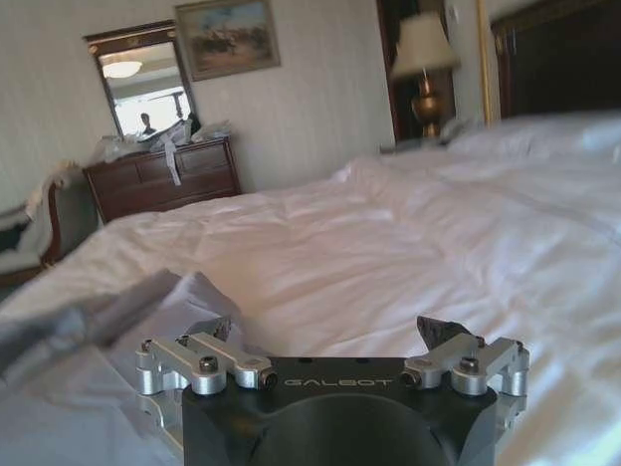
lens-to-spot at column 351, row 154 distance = 12.8 feet
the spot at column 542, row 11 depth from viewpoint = 5.6 feet
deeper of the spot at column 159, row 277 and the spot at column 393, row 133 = the spot at column 393, row 133
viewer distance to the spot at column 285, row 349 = 1.8 feet
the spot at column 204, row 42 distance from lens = 11.2 feet
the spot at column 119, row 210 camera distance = 10.5 feet
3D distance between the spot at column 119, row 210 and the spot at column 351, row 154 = 7.2 feet
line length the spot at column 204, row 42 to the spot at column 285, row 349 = 11.5 feet
